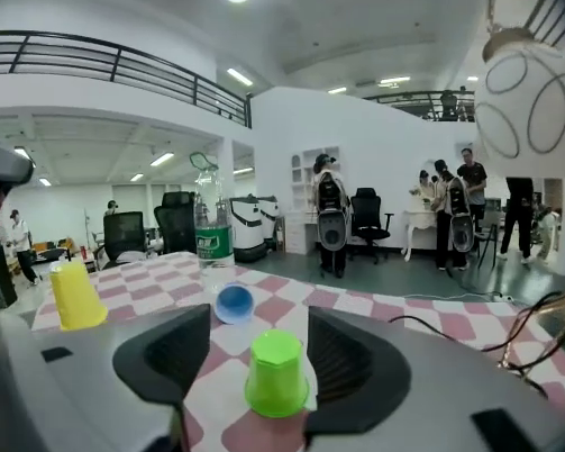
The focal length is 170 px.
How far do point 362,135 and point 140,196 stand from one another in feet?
23.58

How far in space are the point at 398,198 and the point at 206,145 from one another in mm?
4453

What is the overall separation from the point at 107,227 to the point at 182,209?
37.66 inches

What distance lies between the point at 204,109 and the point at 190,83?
0.74 metres

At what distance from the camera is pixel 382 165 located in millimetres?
2655

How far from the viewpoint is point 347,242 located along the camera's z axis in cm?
301.8

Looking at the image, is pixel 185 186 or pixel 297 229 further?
pixel 185 186

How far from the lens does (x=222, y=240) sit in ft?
1.18

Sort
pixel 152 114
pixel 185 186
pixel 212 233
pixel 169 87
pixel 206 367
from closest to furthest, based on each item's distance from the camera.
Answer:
pixel 206 367 < pixel 212 233 < pixel 152 114 < pixel 169 87 < pixel 185 186

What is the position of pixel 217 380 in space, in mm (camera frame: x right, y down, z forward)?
(-73, 192, 156)

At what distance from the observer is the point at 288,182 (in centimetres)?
342.9

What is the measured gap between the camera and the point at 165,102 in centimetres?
192.6

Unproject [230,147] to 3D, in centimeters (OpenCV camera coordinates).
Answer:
(-103.6, -162.8, 321.9)

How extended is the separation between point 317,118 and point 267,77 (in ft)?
10.25

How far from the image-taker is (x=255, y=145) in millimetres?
3757

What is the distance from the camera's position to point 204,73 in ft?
9.01

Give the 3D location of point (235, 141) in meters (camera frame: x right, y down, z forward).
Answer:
(-0.980, -1.844, 3.344)

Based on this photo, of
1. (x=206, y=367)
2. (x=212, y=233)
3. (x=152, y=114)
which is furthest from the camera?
(x=152, y=114)

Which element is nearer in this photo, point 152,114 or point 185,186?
point 152,114

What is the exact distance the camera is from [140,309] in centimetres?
26.9

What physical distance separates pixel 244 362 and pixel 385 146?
336.5 cm

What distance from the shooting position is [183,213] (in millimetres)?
1648
